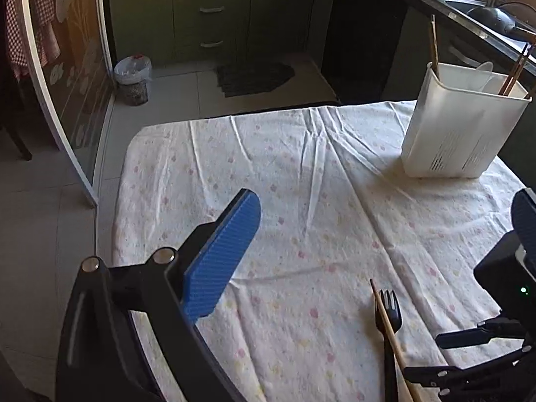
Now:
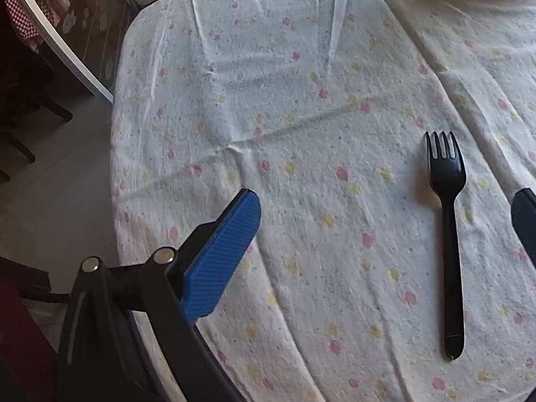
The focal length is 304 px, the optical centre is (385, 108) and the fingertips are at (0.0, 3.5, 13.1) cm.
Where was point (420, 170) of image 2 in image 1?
[369, 315]
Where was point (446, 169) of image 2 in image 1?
[388, 316]
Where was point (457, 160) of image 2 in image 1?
[396, 311]
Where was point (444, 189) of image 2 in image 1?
[386, 329]
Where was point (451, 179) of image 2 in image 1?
[391, 323]
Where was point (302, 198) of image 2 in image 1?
[284, 326]
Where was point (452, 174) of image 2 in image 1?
[392, 320]
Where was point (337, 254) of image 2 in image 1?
[308, 365]
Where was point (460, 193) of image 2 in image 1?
[397, 332]
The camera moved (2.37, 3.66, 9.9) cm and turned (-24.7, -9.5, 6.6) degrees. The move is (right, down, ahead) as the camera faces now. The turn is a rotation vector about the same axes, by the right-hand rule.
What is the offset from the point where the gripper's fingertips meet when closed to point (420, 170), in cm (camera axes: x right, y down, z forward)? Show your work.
In image 1: (369, 315)
Lens distortion: noticeable, but triangulation still works here
With the camera's turn undone = (369, 315) rotated by (24.7, 9.5, -6.6) degrees = (432, 158)
Shift in x = 432 - 420 = 12 px
Pixels from centre = 432 - 385 = 47 px
Depth = (focal length × move right - pixels from centre × move ahead) / shift = (304 × 2.37 - 47 × 9.9) / 12 = (720.48 - 465.3) / 12 = 255.18 / 12 = 21.3 cm
Right of the camera ≈ 2.5 cm
Down from the camera ≈ 4.5 cm
Offset = (right, down, depth) - fingertips = (2.5, 4.5, 21.3) - (0.0, 3.5, 13.1) = (2.5, 1.0, 8.2) cm
Would closing now pinch that exact spot? no
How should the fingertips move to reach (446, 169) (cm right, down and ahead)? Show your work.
In image 1: (388, 316)
Lens distortion: too large to triangulate
Estimated depth ≈ 20.3 cm
Right of the camera ≈ 4.2 cm
Down from the camera ≈ 4.3 cm
Offset = (right, down, depth) - fingertips = (4.2, 4.3, 20.3) - (0.0, 3.5, 13.1) = (4.2, 0.8, 7.2) cm
Would closing now pinch that exact spot? no
